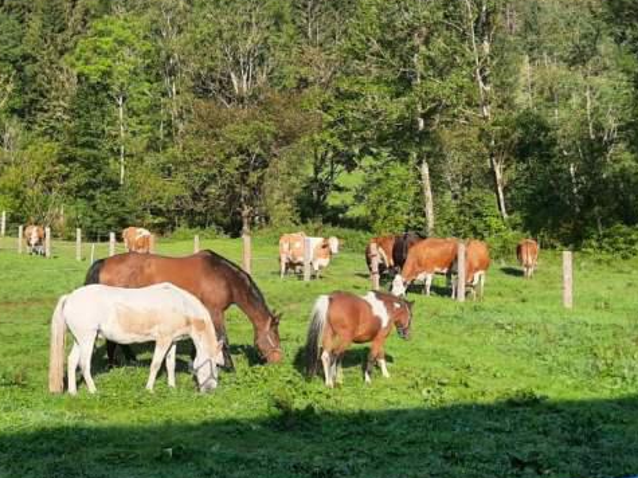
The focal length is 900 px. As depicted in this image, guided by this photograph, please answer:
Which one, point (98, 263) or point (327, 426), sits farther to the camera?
point (98, 263)

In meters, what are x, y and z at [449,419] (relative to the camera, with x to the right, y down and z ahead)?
(1.70, 2.36, 12.27)

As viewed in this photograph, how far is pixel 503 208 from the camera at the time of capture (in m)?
42.4

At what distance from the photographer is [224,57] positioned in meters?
52.6

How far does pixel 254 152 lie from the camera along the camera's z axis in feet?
161

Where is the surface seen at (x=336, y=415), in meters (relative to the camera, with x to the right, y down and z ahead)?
(0.21, 2.36, 12.39)

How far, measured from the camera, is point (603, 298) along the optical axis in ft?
83.3

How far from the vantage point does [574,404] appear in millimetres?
13216

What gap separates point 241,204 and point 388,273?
72.6 feet

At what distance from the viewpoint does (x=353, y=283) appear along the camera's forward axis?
2845 centimetres

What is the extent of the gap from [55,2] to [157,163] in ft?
101

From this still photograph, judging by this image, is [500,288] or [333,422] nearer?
[333,422]

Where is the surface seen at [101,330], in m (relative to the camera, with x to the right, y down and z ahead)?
(-3.27, 1.37, 13.36)

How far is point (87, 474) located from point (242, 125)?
3930 centimetres

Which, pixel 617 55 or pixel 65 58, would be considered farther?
pixel 65 58

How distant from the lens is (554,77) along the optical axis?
5442cm

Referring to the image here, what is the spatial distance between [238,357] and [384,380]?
9.62 feet

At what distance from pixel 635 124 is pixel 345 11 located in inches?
1801

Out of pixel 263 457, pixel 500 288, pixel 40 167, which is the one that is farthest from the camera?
pixel 40 167

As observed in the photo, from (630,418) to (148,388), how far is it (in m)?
6.77

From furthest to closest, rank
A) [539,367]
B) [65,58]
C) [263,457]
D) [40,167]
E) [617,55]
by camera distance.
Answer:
[65,58] > [40,167] > [617,55] > [539,367] > [263,457]

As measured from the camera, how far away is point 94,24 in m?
65.0

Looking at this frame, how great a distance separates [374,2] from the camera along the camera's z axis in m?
42.2
